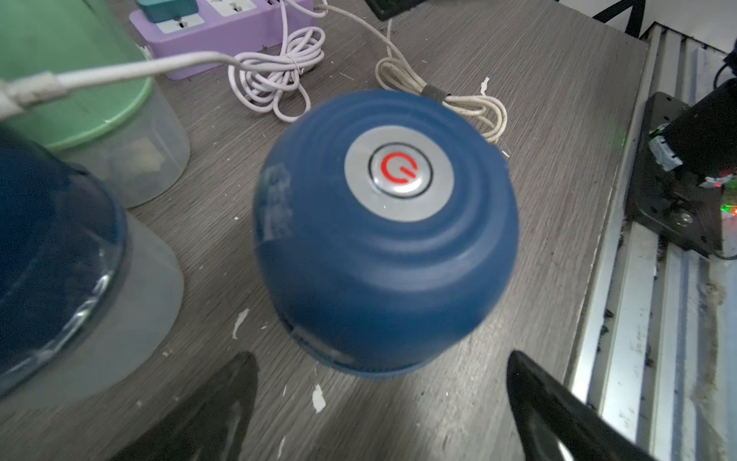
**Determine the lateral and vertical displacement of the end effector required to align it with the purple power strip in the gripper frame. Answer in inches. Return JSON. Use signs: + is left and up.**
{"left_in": 5.1, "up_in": 5.1}

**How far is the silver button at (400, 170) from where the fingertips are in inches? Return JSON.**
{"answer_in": 2.7}

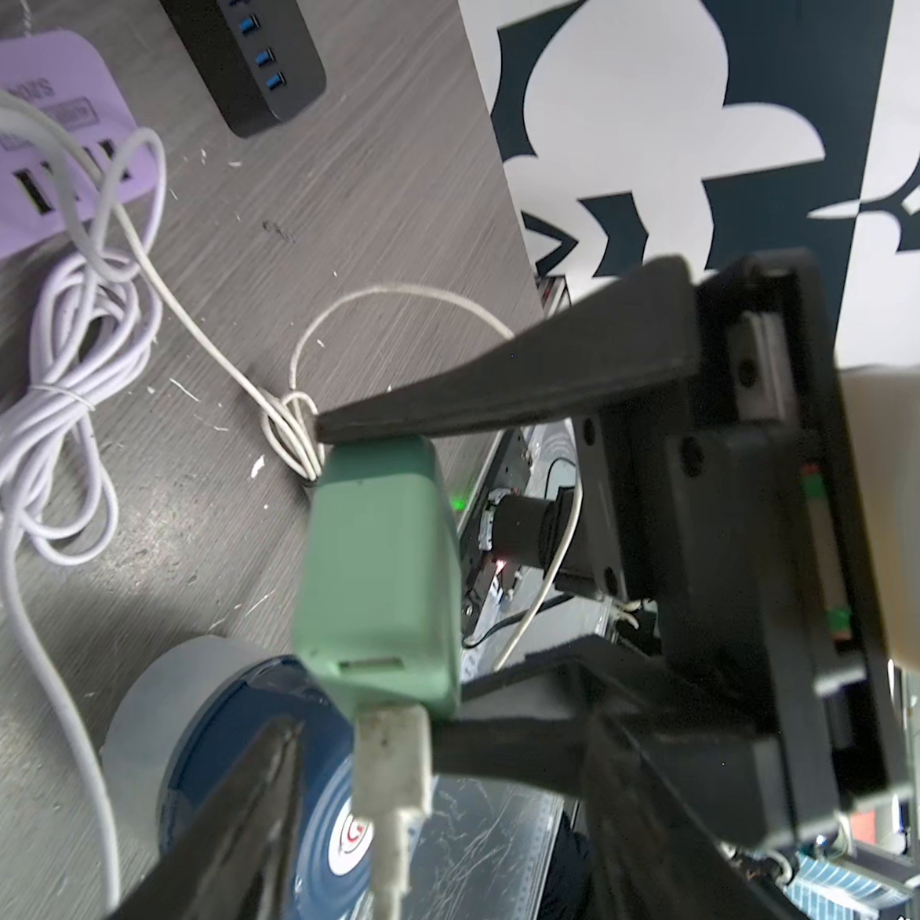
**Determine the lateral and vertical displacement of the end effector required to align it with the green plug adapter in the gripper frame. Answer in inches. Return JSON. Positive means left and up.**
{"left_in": 0.3, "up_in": 1.3}

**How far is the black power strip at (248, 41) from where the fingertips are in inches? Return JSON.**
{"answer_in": 10.7}

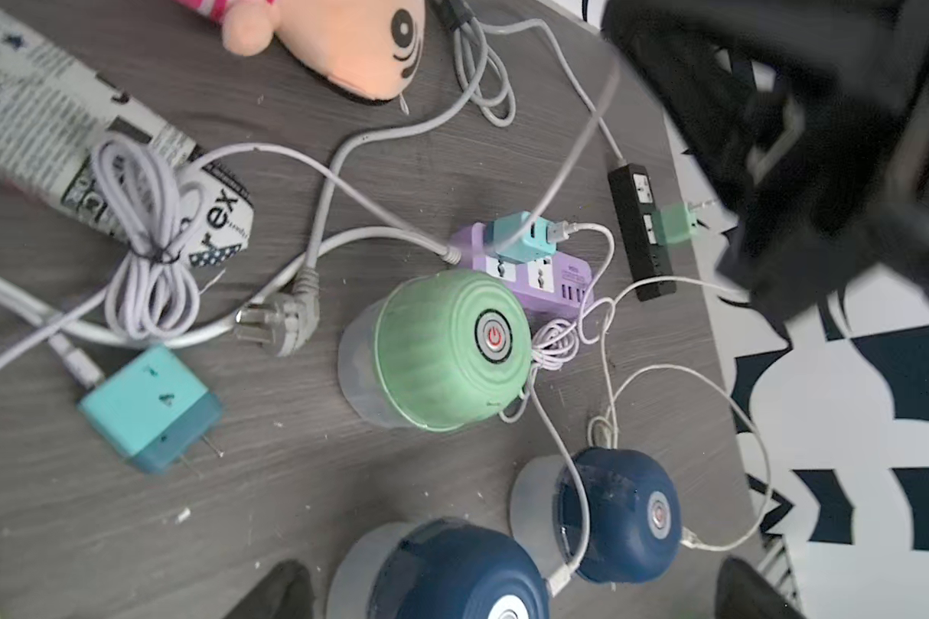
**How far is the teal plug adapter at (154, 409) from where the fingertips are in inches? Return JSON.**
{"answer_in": 8.6}

